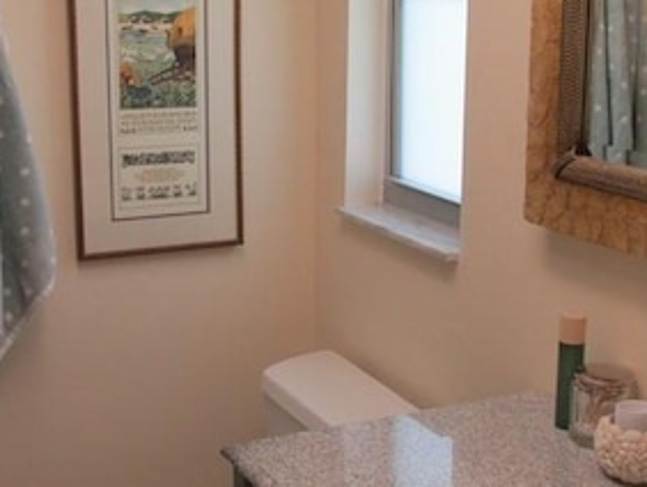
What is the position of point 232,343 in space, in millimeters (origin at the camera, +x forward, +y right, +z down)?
(2798, -216, 237)

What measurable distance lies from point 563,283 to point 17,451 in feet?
4.31

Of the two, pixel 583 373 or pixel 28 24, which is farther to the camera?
pixel 28 24

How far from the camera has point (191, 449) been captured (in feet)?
9.19

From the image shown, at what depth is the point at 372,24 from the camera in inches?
101

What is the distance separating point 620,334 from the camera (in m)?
1.87

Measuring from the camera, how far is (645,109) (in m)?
1.75

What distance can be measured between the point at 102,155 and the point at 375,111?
61 cm

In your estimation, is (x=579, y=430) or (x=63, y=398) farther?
(x=63, y=398)

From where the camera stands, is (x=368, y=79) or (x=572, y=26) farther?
(x=368, y=79)

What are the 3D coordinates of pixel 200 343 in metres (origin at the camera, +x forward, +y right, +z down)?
(2.76, -0.29, 0.23)

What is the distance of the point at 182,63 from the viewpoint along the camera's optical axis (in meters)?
2.58

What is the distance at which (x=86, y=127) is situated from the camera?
8.23 ft

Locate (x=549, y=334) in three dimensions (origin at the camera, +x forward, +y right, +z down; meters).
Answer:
(2.03, 0.39, 0.16)

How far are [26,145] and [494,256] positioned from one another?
38.1 inches

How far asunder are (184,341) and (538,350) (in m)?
0.97

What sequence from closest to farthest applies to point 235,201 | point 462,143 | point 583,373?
point 583,373
point 462,143
point 235,201

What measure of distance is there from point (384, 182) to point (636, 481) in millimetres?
1151

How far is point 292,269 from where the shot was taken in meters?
2.83

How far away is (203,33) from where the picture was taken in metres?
2.58

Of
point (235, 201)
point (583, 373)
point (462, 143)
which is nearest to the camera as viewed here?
point (583, 373)

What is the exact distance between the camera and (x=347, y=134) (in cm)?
262

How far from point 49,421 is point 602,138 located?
1.43 metres
